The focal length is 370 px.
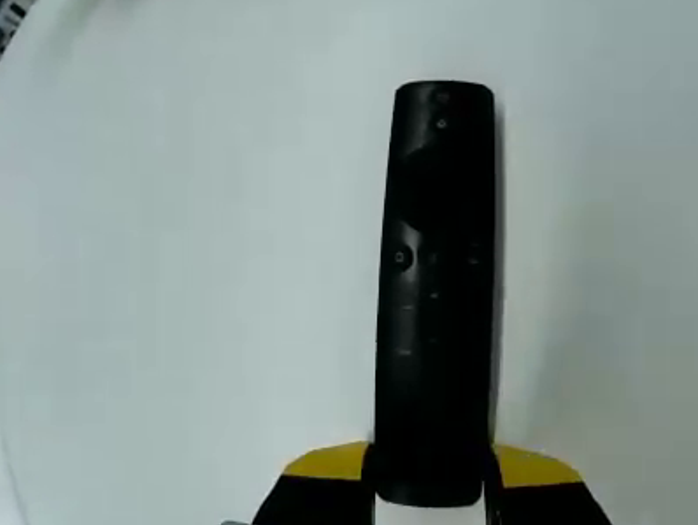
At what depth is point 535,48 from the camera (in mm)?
131

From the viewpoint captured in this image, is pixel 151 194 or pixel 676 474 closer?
pixel 676 474

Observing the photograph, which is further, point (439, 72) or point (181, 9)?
point (181, 9)

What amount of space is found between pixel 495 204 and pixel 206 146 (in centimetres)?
13.8

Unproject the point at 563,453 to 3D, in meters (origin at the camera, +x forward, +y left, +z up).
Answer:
(0.110, -0.077, -0.075)

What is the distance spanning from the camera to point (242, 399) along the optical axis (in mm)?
148

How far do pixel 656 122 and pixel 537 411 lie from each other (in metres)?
0.135

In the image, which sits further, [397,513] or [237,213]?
[237,213]

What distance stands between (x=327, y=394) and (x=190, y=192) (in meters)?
0.113

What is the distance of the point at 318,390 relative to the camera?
139 millimetres

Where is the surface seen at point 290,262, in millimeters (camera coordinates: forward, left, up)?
(149, 24, 0)

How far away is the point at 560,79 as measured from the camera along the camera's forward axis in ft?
0.414

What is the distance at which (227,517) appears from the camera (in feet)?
0.480

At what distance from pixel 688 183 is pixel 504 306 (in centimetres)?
10.1

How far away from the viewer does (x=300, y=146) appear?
0.505ft

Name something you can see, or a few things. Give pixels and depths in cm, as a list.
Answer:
- white worktop [172, 301]: 16.4 cm
- remote [437, 283]: 10.9 cm

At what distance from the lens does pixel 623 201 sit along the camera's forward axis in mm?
114

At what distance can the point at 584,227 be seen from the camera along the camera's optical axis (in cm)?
11.8
